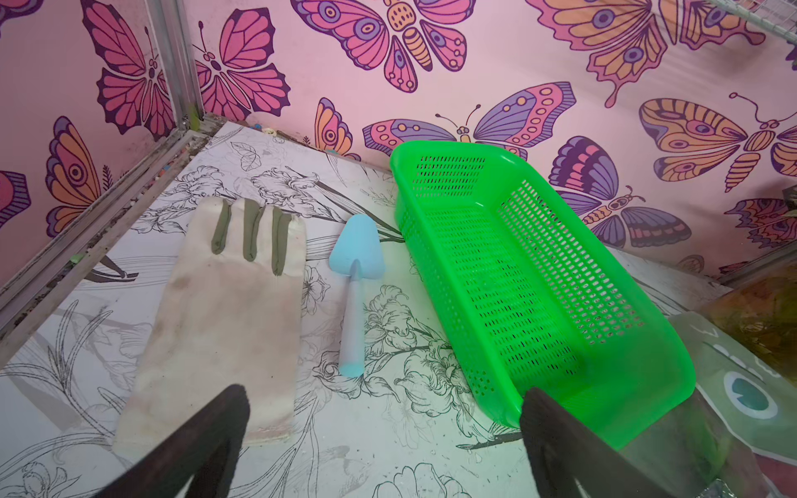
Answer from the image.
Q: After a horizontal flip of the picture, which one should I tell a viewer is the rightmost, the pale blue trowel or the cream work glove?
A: the cream work glove
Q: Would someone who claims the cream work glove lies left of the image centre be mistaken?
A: no
